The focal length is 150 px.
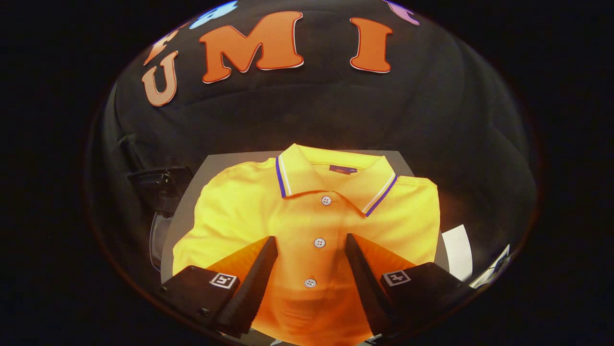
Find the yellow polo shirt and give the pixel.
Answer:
[239, 211]

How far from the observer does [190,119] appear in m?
0.453

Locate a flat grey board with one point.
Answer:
(189, 211)

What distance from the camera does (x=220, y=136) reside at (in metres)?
0.549

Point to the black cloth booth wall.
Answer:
(336, 110)

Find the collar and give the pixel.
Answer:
(307, 175)
